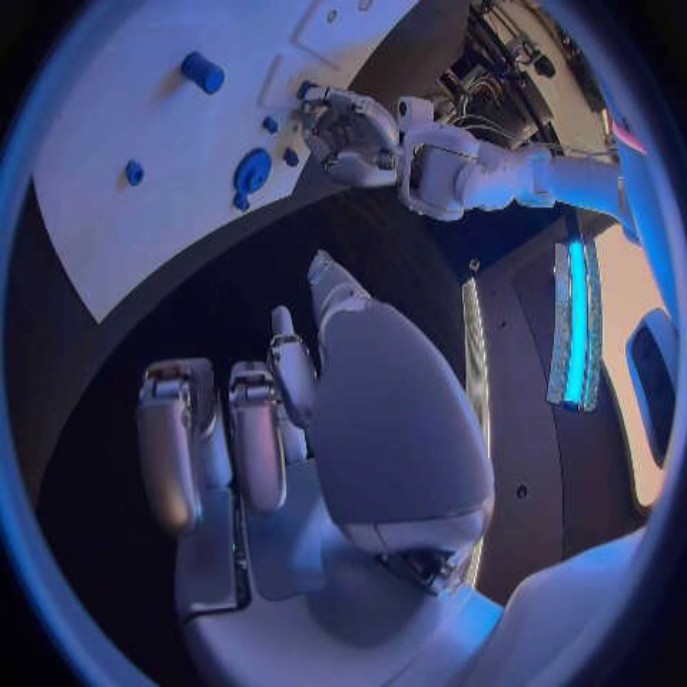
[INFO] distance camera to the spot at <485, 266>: 2189 mm
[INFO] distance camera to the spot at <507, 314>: 1569 mm
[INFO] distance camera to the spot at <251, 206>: 291 mm
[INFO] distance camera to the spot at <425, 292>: 1559 mm
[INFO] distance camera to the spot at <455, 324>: 1856 mm
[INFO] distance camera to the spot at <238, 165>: 192 mm
